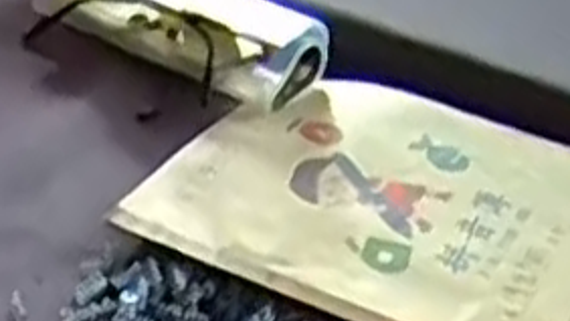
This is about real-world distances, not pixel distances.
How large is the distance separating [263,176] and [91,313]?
9.8 centimetres

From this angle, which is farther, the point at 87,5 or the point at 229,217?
the point at 87,5

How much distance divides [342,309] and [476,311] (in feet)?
0.164

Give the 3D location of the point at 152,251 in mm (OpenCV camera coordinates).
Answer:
(-52, 36, 503)

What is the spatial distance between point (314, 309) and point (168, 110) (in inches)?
6.02

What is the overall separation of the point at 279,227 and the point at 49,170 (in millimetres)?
110

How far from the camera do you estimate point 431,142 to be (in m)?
0.561

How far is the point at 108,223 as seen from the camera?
1.676ft

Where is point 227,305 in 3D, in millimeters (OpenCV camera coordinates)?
(-22, 56, 487)

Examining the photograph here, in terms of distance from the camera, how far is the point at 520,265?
0.497 metres

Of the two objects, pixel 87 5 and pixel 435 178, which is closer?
pixel 435 178

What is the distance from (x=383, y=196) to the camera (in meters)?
0.531

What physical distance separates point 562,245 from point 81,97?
0.769 feet

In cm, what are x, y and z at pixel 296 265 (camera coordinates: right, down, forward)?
(0.4, 4.1, 49.5)

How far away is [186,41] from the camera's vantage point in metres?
0.611

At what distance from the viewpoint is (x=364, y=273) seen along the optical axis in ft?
1.619

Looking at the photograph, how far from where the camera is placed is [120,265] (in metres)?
0.500

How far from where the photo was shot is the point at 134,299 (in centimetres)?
48.7

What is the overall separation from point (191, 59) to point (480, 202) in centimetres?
16.1

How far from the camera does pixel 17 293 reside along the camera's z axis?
0.493 metres
